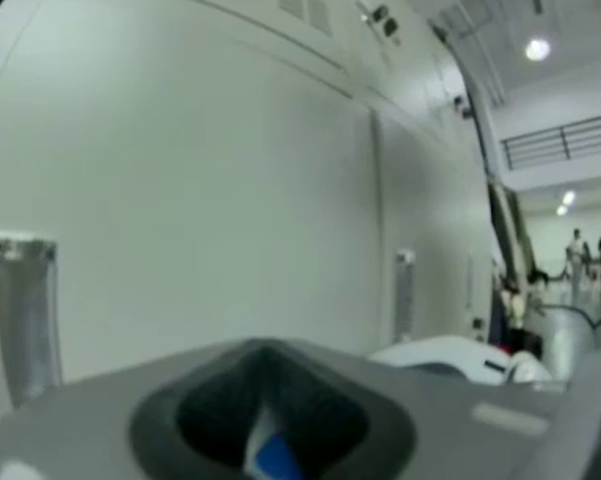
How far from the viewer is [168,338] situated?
0.351 ft

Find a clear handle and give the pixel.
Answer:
[16, 314]

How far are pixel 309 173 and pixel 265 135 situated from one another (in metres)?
0.043

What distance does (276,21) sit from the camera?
0.518 feet

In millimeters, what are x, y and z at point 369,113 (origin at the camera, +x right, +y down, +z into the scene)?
(75, -129, 227)

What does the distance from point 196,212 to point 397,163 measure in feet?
0.727

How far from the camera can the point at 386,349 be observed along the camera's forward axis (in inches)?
6.60

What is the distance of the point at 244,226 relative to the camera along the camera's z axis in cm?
13.6

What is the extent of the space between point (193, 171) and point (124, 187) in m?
0.038

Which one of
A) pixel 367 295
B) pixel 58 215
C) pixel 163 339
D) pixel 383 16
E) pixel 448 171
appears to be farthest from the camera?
pixel 448 171

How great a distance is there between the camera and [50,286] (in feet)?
0.235

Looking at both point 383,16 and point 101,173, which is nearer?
point 101,173

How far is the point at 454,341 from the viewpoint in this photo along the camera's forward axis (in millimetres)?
149

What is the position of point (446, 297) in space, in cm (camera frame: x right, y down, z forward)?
(22.4, 8.8, 34.2)

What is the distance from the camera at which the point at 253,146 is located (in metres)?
0.141

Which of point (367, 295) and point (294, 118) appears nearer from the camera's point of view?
point (294, 118)

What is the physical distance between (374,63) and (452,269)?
1.057 ft

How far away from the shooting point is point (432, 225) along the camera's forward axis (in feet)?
1.007
